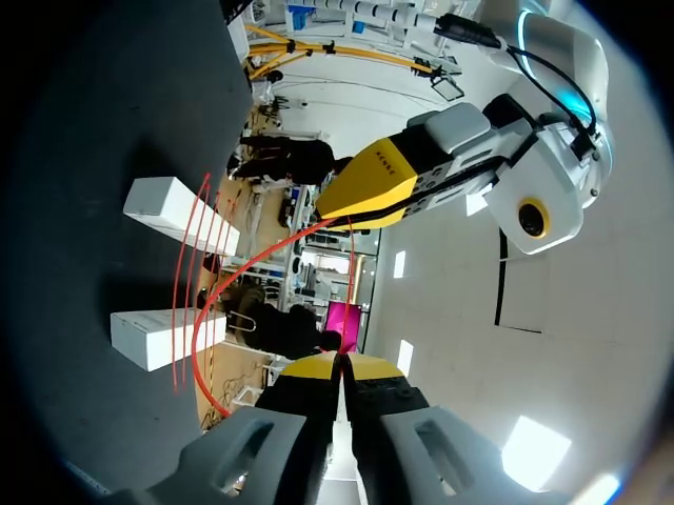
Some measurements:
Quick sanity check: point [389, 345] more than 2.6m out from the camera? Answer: Yes
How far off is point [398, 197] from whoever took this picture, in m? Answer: 0.10
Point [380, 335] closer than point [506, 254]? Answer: No
